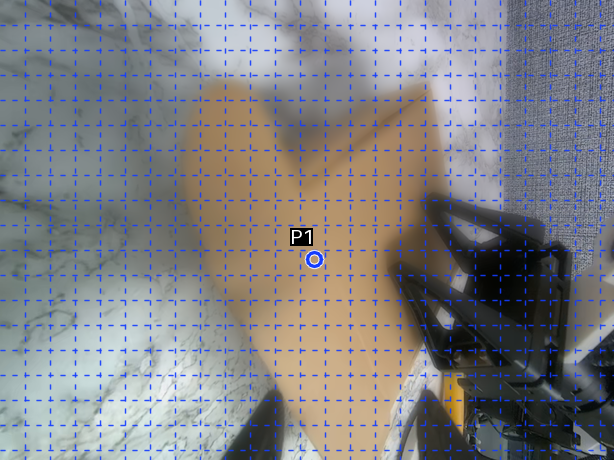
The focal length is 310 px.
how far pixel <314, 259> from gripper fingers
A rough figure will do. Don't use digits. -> Six centimetres
